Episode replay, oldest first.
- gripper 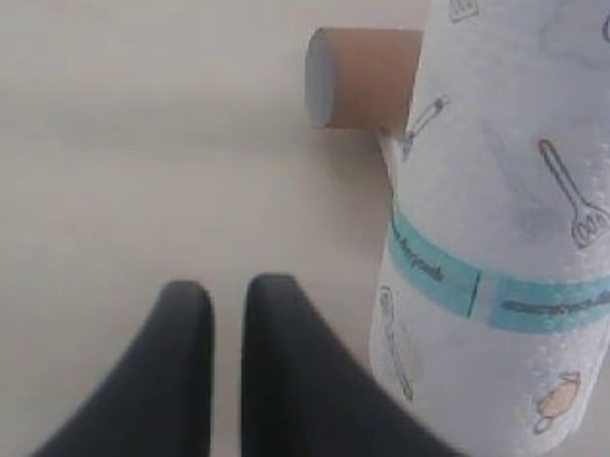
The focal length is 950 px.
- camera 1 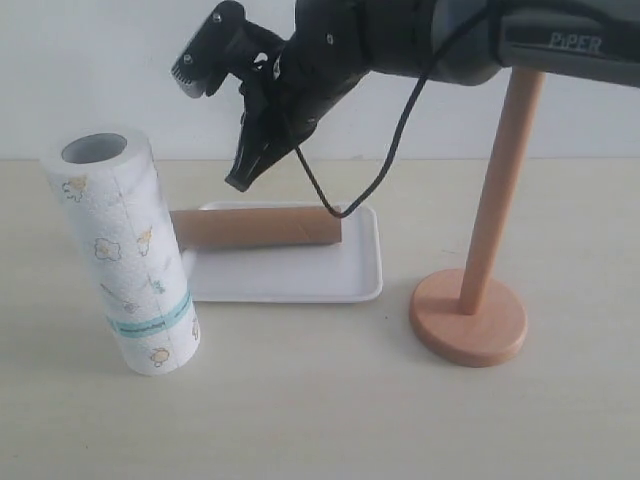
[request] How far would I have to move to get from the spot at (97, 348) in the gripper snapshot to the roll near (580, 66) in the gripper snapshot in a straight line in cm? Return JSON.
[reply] {"result_cm": 20.1}
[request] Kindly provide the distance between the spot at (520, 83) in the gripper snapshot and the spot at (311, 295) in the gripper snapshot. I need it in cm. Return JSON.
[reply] {"result_cm": 16.0}
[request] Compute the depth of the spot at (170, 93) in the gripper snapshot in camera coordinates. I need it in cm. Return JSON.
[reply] {"result_cm": 50.4}
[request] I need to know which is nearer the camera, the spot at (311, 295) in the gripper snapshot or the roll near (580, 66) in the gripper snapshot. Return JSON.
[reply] {"result": "roll near (580, 66) in the gripper snapshot"}
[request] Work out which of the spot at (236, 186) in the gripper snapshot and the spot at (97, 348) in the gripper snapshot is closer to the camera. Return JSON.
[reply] {"result": "spot at (97, 348) in the gripper snapshot"}
